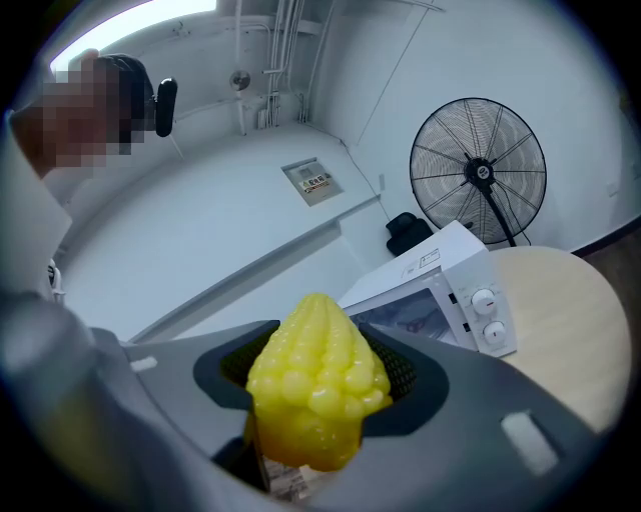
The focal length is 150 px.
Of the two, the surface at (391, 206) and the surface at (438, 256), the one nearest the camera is the surface at (438, 256).
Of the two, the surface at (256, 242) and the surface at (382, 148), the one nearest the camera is the surface at (256, 242).
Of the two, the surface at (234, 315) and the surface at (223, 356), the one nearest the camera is the surface at (223, 356).
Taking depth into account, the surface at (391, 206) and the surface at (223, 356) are 179.1 centimetres apart.
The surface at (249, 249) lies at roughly 110.4 centimetres from the camera.
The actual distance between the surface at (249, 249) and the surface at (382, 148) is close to 160.6 centimetres.
